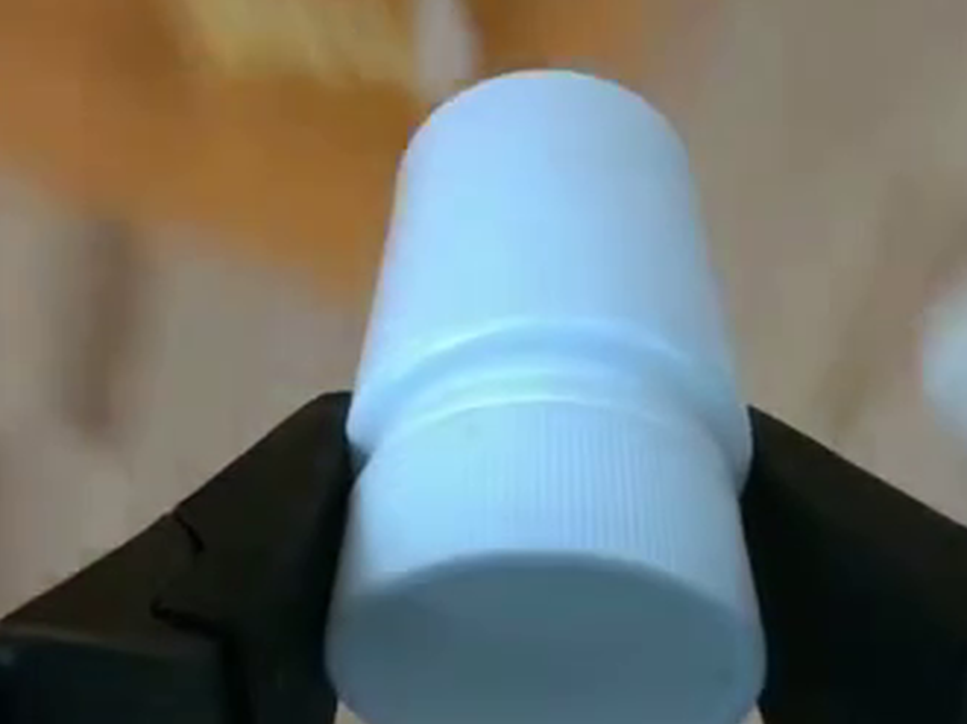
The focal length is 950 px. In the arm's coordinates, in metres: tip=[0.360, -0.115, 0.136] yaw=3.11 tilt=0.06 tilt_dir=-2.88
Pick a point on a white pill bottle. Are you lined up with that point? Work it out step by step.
White pill bottle: at (540, 338)
Going straight down, the gripper lands at: (549, 452)
Gap right in the image ≈ -0.004 m
Gap up in the image ≈ 0.022 m
Image right, in the arm's axes = (cos(yaw), sin(yaw)) = (cos(3.11), sin(3.11)) = (-1.000, 0.032)
Image up, in the arm's axes = (-sin(yaw), cos(yaw)) = (-0.032, -1.000)
Move = gap right × image right + gap up × image up = -0.004 × (-1.000, 0.032) + 0.022 × (-0.032, -1.000) = (0.003, -0.022) m
Target = tip + move = (0.360, -0.115) + (0.003, -0.022) = (0.363, -0.137) m
Length of the move = √(0.003² + (-0.022)²) = 0.022 m
Lined up (within 0.02 m)? 0.022 ≥ 0.02, so no
